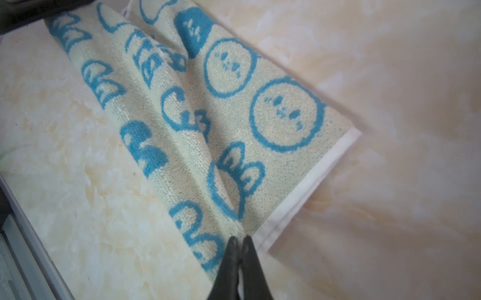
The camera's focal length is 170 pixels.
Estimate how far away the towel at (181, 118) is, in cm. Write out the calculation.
True span ≈ 12.3 cm
Edges: (130, 152), (270, 61)
Span in the image = √((270 - 130)² + (152 - 61)²) = 167 px
Depth = focal length · true span / span in the image = 170 · 12.3 / 167 = 12.5 cm
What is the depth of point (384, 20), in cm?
12.1
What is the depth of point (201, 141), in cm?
11.9
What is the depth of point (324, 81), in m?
0.127
